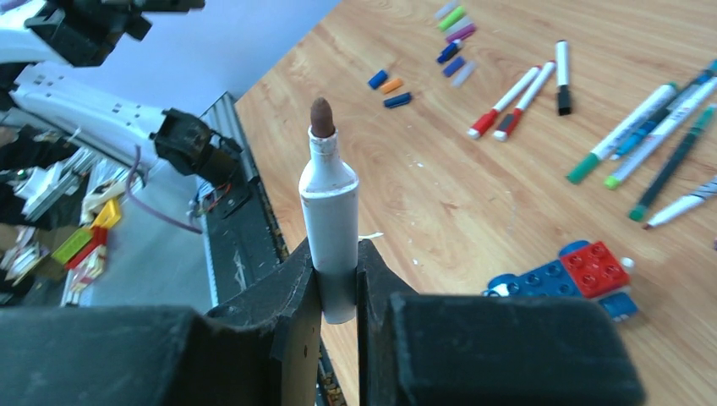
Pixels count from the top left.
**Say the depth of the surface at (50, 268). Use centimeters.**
297.9 centimeters.

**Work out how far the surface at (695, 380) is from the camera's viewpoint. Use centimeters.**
23.7 centimeters.

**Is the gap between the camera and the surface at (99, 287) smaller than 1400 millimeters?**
Yes.

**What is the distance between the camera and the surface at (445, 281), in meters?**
0.363 meters.

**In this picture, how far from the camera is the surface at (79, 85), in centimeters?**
54.7 centimeters.

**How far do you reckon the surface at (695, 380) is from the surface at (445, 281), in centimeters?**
18.7 centimeters.

